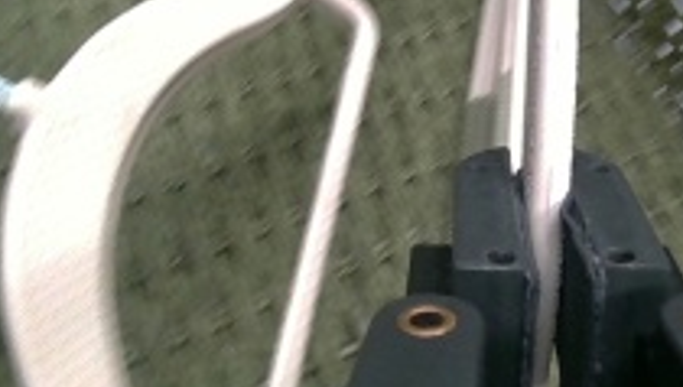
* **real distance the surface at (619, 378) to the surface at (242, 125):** 0.190 m
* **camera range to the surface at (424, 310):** 0.074 m
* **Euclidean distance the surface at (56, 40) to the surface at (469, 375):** 0.237 m
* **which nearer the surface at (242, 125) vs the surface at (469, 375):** The surface at (469, 375)
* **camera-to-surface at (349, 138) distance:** 0.245 m
